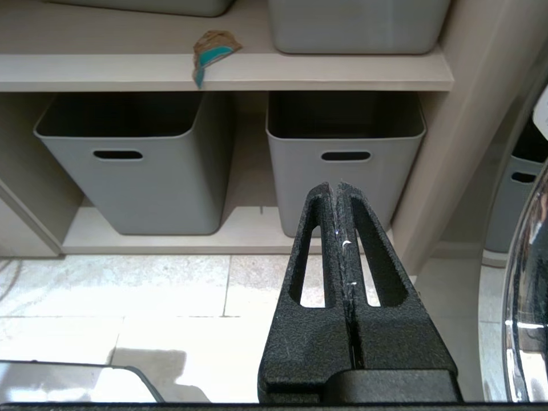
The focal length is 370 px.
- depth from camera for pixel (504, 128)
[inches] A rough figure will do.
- approx. 14 inches
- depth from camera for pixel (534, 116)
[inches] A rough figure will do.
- approx. 12 inches
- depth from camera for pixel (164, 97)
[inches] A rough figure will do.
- approx. 34 inches
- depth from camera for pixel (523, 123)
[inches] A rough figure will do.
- approx. 13 inches
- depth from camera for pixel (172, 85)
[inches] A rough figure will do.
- approx. 20 inches
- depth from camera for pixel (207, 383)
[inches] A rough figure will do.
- approx. 27 inches
